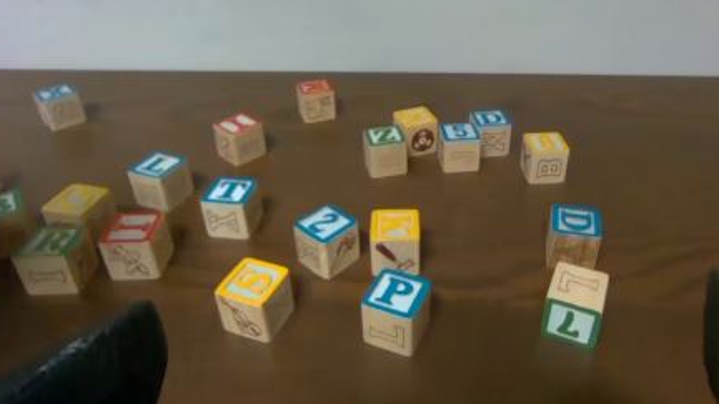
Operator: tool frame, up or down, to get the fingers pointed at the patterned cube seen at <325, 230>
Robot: down
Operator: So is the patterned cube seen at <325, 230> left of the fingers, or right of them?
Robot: left
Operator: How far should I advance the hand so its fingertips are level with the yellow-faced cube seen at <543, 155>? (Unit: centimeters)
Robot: 31.7 cm
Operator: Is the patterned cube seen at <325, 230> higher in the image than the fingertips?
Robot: yes
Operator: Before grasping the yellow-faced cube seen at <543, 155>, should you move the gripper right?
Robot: yes
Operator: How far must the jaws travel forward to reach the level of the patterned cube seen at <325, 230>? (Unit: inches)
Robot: 8.4 in
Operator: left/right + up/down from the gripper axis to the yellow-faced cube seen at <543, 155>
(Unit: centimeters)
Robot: right: 8.8 cm, down: 10.7 cm
